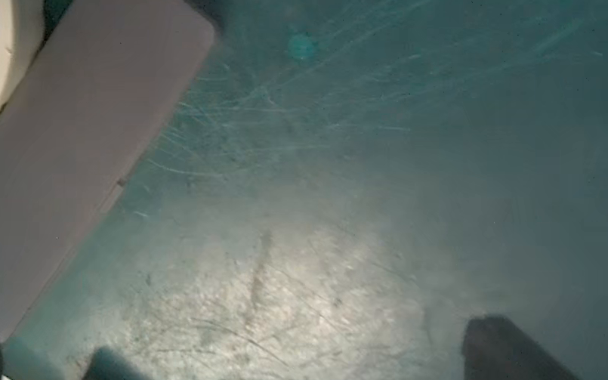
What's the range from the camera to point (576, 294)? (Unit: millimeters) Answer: 283
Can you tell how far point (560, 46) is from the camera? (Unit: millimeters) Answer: 254
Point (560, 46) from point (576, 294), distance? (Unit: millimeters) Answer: 111
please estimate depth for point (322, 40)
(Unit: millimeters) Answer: 251
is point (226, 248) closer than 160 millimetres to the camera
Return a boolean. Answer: False
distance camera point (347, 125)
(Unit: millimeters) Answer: 262
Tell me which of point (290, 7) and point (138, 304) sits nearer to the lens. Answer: point (290, 7)
